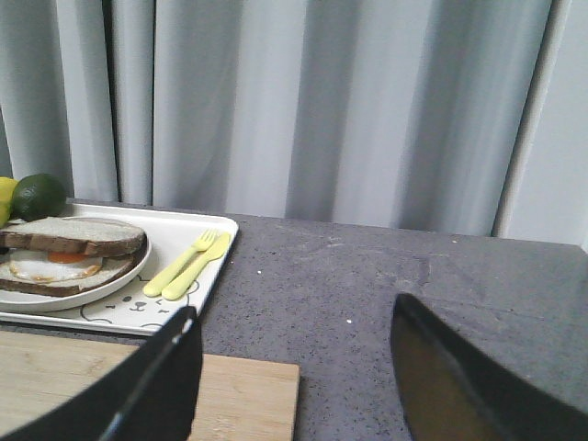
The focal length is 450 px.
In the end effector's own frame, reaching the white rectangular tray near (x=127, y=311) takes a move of 17.9 cm to the left, 19.9 cm down and 31.4 cm forward.
